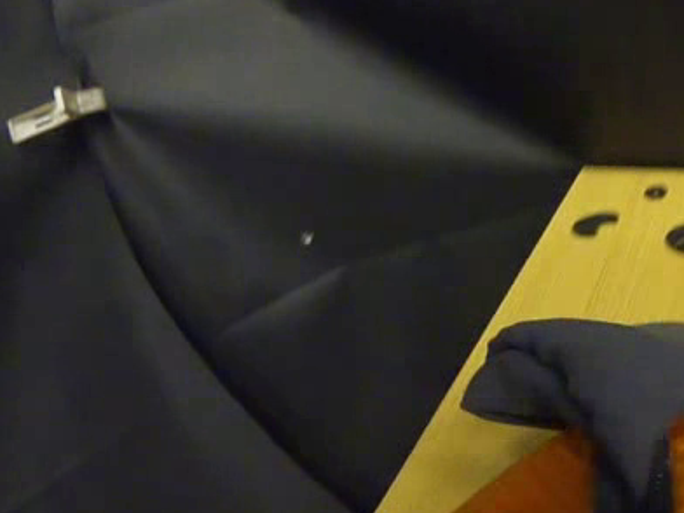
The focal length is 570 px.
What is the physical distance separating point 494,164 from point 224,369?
1.284 feet

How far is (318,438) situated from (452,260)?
291mm

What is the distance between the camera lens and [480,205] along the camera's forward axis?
0.583m

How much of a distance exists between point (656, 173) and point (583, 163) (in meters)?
0.081

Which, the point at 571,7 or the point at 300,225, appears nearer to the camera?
the point at 571,7

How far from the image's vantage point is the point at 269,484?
1.916 feet

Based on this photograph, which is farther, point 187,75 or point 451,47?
point 187,75

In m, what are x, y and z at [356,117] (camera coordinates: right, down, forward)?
(0.010, -0.152, 0.546)

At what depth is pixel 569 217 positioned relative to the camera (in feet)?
1.601

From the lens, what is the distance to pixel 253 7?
1.675 feet

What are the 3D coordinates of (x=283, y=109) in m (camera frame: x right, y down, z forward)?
(-0.066, -0.158, 0.548)

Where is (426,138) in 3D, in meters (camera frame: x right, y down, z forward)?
(0.083, -0.133, 0.550)

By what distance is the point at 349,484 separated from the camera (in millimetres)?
653

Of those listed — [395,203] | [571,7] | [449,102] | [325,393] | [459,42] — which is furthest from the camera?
[325,393]

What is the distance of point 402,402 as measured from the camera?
2.183ft

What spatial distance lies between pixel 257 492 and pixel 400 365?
0.818 ft

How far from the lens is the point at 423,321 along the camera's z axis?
2.101 feet

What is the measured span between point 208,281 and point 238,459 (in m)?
0.209

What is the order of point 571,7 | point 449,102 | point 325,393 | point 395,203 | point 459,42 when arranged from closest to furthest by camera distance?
point 571,7 → point 459,42 → point 449,102 → point 395,203 → point 325,393

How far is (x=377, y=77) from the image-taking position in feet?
1.717

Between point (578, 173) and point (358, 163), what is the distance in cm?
23.7

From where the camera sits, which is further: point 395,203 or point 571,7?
point 395,203

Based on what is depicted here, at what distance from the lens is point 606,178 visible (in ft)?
1.707
